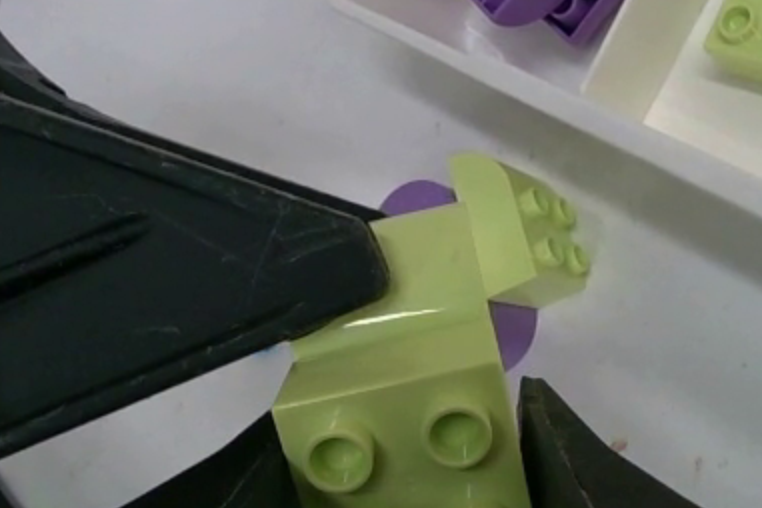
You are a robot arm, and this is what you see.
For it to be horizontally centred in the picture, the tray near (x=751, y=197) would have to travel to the left.
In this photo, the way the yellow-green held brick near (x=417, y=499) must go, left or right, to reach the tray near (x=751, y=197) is right.
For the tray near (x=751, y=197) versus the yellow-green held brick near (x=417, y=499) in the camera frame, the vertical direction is up.
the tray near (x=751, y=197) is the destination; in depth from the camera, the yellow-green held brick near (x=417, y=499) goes farther
